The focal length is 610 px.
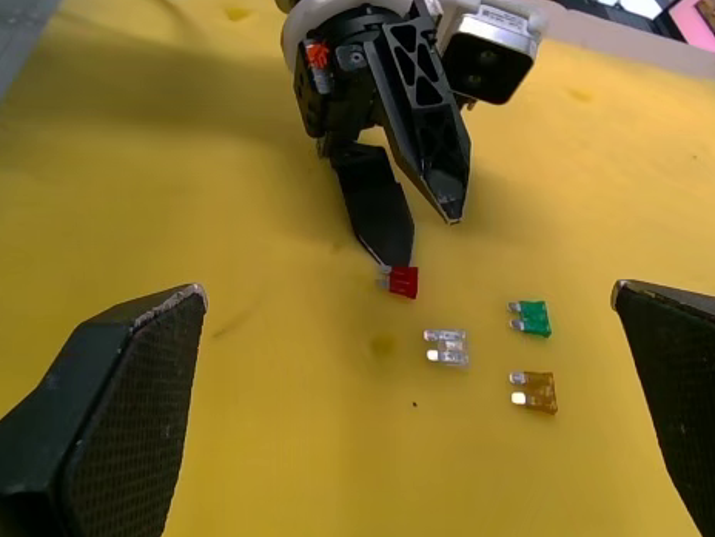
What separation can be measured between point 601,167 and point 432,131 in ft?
0.71

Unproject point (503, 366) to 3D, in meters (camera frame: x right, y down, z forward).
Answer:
(0.064, 0.043, 0.266)

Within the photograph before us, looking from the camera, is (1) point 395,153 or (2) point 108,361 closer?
(2) point 108,361

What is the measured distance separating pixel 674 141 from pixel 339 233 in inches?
11.74

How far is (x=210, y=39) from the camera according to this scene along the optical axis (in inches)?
13.91

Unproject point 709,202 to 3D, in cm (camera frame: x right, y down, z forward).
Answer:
(23.6, -4.4, 40.2)

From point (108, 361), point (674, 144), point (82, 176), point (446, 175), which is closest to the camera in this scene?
point (108, 361)

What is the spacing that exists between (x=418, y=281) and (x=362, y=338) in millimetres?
44

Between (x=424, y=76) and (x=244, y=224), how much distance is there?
0.345 ft

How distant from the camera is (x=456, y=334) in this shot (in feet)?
0.88

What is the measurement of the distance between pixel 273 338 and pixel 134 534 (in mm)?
170

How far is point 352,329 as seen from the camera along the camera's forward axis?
10.09 inches

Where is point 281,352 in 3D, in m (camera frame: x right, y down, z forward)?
(-0.030, 0.033, 0.240)

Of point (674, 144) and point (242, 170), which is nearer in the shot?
point (242, 170)

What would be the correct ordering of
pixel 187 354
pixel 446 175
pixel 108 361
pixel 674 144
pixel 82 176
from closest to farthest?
pixel 108 361, pixel 187 354, pixel 446 175, pixel 82 176, pixel 674 144

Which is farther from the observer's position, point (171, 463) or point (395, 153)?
point (395, 153)

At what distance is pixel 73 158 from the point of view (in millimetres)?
272

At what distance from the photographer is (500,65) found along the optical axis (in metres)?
0.27

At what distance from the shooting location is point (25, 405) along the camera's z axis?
0.07 meters

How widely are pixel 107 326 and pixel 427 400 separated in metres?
0.18

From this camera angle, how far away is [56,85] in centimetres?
29.7

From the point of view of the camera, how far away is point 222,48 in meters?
0.35

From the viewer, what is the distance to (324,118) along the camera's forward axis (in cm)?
26.4
